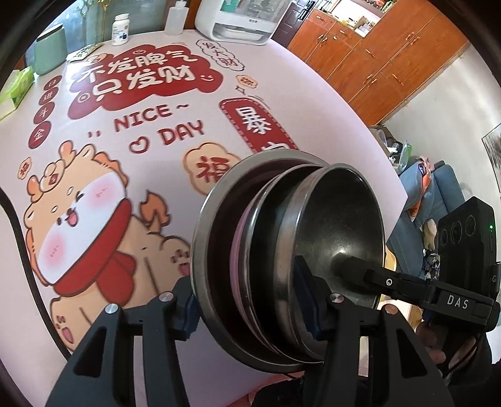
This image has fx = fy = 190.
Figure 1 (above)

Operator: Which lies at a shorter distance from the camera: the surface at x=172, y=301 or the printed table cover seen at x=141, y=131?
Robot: The surface at x=172, y=301.
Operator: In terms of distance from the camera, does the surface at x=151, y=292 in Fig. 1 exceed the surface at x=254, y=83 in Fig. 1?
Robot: No.
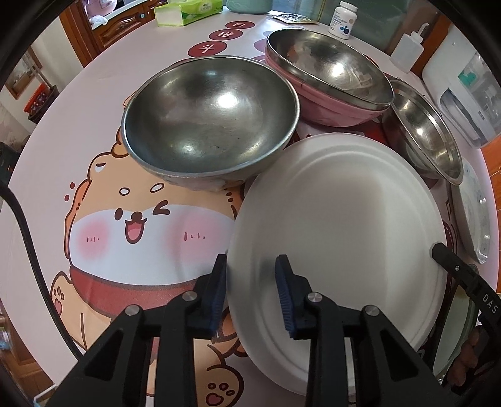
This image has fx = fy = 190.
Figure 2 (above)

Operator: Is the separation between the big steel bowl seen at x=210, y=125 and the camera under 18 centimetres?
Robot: Yes.
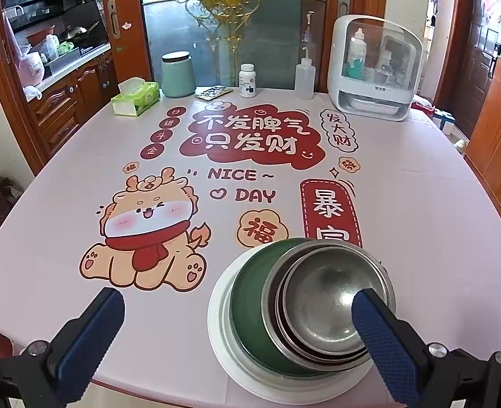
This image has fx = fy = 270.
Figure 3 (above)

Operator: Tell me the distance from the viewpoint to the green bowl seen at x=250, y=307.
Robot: 30.5 centimetres.
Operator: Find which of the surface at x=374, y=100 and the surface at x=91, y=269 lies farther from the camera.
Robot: The surface at x=374, y=100.
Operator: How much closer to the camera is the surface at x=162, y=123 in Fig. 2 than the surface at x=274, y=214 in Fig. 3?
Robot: 34.1 centimetres.
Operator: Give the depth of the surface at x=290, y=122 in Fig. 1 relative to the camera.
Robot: 35.4 centimetres.
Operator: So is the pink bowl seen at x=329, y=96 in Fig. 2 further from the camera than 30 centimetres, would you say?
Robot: No.
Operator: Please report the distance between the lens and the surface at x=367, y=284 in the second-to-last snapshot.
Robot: 12.9 centimetres.
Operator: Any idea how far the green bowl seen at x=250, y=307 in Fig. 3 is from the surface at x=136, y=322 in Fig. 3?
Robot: 15.4 centimetres.
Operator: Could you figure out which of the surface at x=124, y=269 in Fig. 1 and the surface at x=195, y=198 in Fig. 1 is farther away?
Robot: The surface at x=195, y=198 in Fig. 1.
